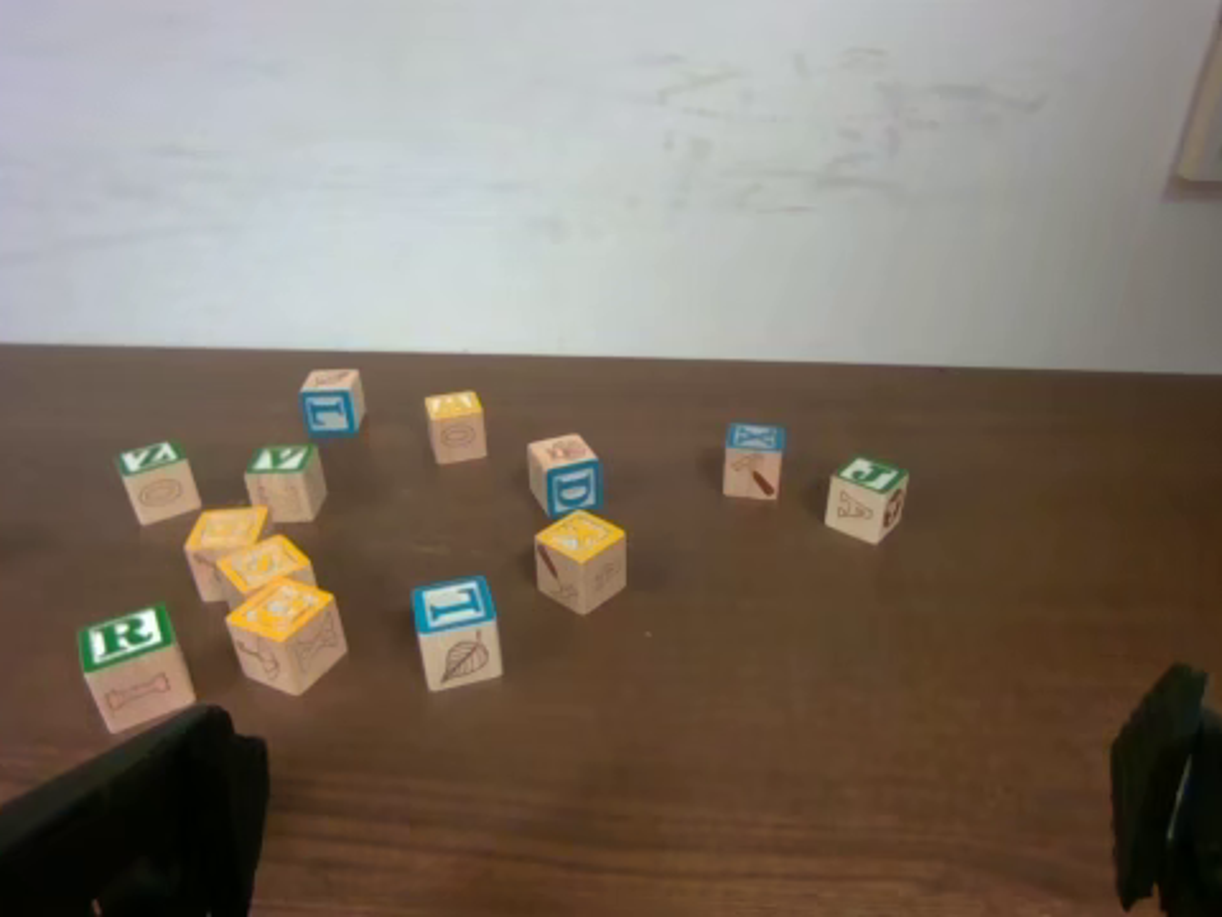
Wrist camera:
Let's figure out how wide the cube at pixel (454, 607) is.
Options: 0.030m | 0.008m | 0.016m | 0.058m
0.030m
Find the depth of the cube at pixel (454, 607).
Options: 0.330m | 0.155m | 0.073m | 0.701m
0.330m
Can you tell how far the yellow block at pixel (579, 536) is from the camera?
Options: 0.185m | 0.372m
0.372m
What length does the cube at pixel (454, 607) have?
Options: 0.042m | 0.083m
0.042m
